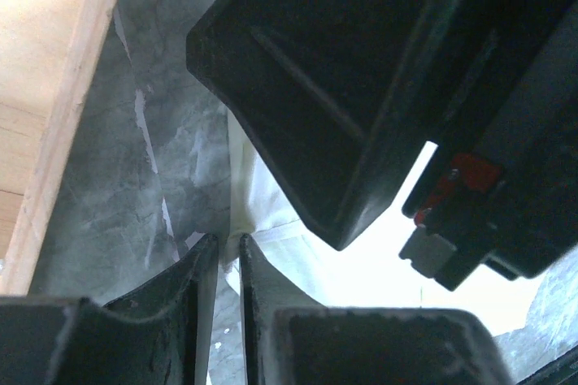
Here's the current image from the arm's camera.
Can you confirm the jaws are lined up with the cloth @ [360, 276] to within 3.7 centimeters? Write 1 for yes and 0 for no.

0

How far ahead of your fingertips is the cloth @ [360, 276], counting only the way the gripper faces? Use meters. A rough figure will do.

about 0.01 meters

